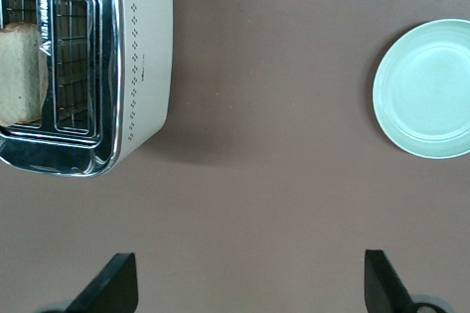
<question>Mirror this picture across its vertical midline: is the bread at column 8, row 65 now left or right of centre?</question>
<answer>right</answer>
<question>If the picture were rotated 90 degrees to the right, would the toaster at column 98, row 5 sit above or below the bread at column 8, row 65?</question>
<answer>below</answer>
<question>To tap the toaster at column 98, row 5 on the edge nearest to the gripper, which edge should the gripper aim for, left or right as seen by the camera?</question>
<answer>right</answer>
